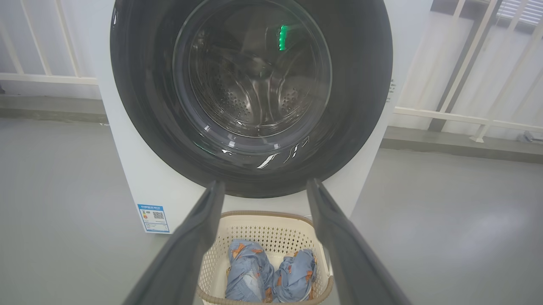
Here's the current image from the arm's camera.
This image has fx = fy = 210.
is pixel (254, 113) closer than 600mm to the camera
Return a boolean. True
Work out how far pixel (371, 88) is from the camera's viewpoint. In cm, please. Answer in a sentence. Pixel (371, 88) sits 36.4cm from the camera.
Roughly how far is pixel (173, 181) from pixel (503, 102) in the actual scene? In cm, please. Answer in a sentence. Taking depth into account, pixel (173, 181) and pixel (503, 102) are 202.2cm apart.
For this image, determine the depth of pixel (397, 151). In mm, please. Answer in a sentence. Measured from the camera, pixel (397, 151) is 1328mm away.
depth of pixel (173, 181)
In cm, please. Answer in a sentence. Pixel (173, 181) lies at roughly 51.1cm from the camera.
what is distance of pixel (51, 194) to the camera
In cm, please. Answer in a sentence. The z-distance from the camera to pixel (51, 194) is 72.6cm.
